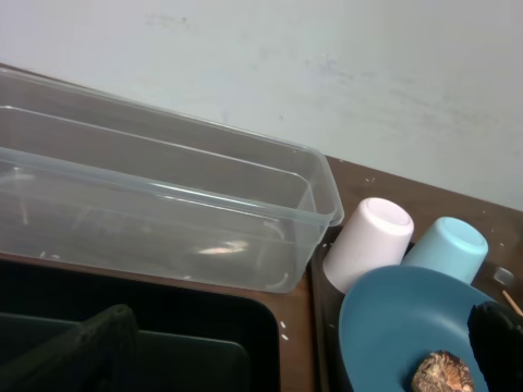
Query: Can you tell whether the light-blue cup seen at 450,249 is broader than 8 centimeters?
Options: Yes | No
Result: No
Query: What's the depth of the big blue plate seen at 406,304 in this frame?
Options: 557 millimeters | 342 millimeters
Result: 342 millimeters
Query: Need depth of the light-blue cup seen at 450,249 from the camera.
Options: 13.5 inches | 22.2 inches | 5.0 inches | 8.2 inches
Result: 13.5 inches
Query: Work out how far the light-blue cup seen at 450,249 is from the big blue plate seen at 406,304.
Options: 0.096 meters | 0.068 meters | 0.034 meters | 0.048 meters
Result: 0.068 meters
